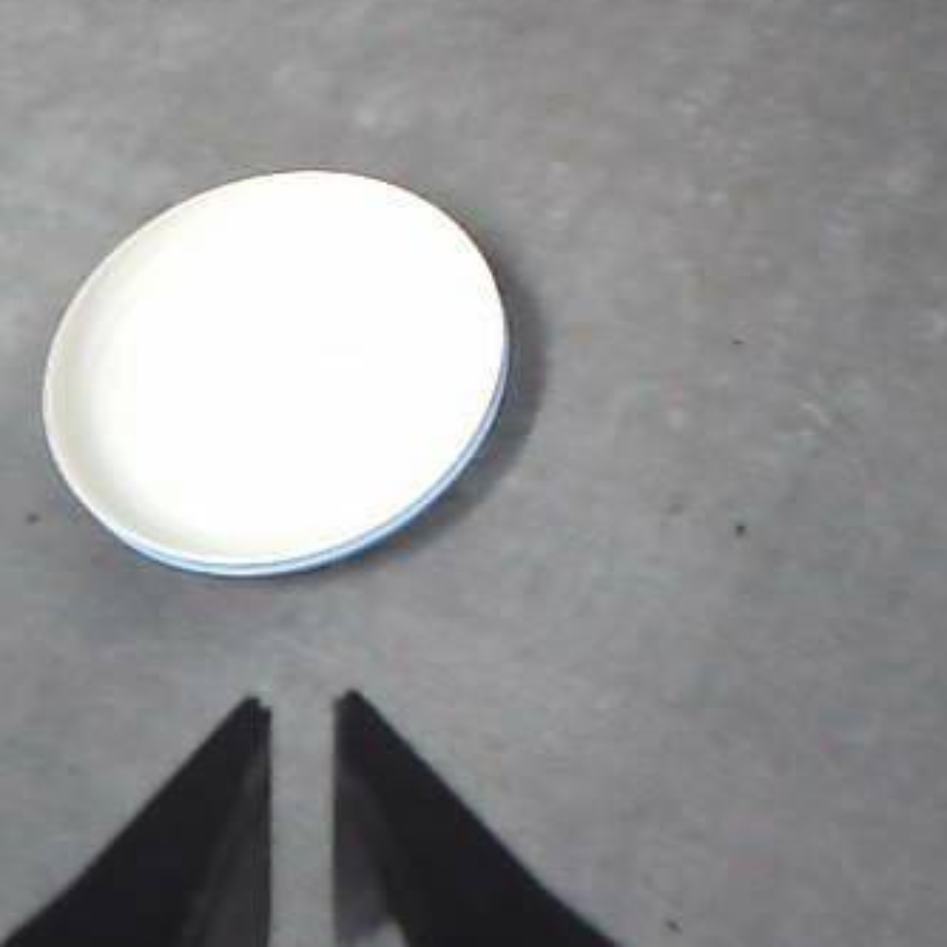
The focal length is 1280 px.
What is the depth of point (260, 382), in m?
0.56
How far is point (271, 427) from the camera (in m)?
0.55
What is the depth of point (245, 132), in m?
0.67
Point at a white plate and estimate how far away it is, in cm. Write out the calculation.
Location: (277, 371)
Edges: (65, 479), (487, 268)
Size in pixels = sqrt((487 - 65)^2 + (479 - 268)^2) = 472 px
Real size: about 20.1 cm
Depth = focal length * real size / size in pixels = 1280 * 20.1 / 472 = 54.5 cm
